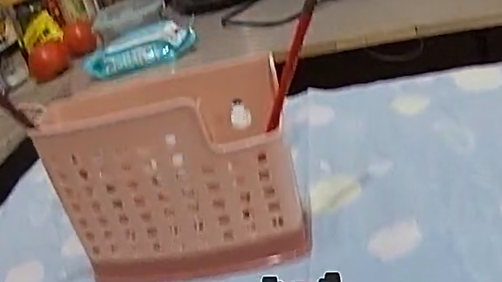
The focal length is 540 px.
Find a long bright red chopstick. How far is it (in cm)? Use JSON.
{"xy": [290, 60], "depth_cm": 38.6}
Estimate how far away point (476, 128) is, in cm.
51.3
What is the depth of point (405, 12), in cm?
78.9
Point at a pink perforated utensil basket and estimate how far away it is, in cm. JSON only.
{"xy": [169, 178], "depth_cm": 37.6}
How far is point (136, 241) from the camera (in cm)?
40.5
